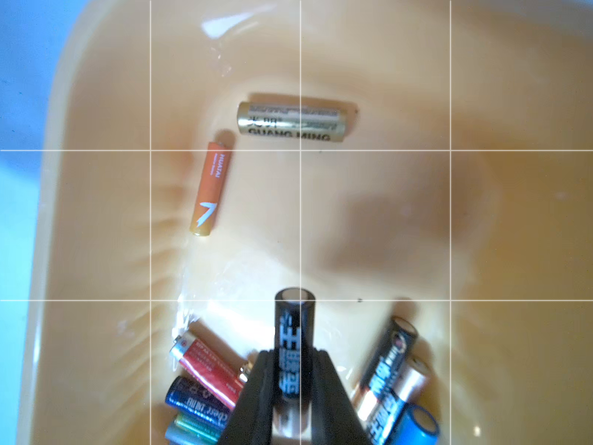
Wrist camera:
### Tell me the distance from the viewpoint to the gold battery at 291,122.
108 mm

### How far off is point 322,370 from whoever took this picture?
81 mm

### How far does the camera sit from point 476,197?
114 mm

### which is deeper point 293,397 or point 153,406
point 153,406

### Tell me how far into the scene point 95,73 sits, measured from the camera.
67 mm

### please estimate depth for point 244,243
128 mm

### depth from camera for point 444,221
117 mm

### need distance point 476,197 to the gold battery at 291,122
88 mm

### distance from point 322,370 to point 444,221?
83 mm

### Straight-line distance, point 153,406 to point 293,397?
116 mm

